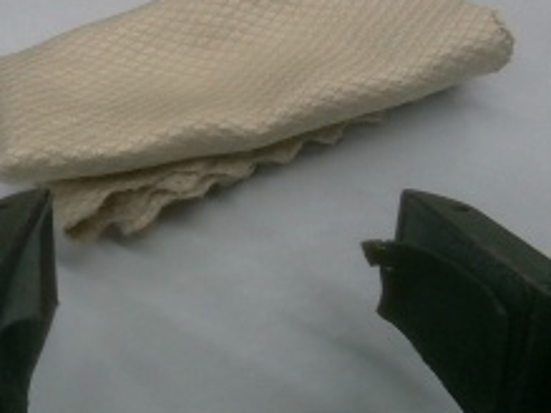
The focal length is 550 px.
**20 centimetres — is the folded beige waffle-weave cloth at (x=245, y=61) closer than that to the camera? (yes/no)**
Yes.

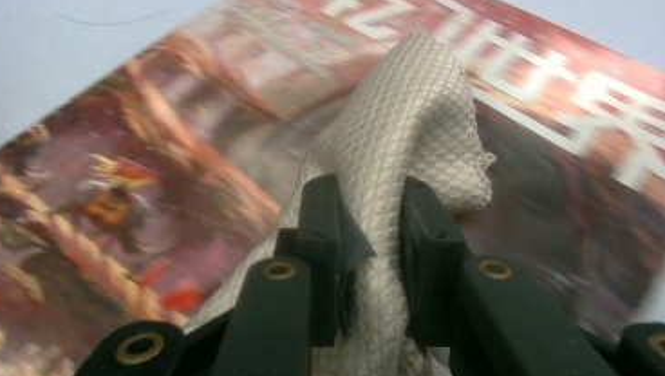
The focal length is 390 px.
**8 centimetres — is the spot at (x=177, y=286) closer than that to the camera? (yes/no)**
No.

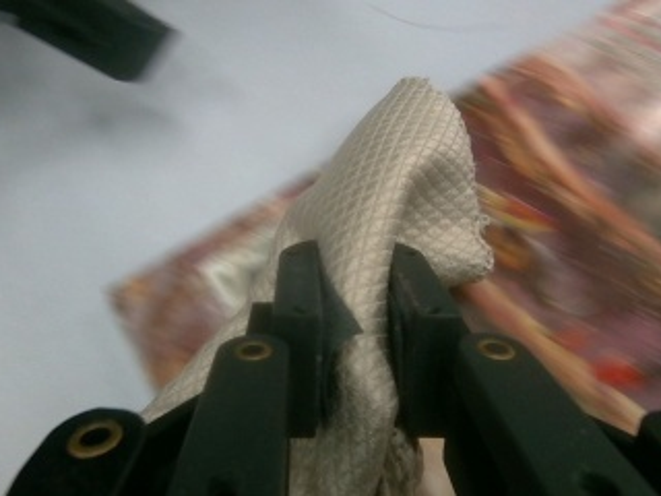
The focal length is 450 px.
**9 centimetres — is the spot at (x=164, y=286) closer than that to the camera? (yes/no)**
No.

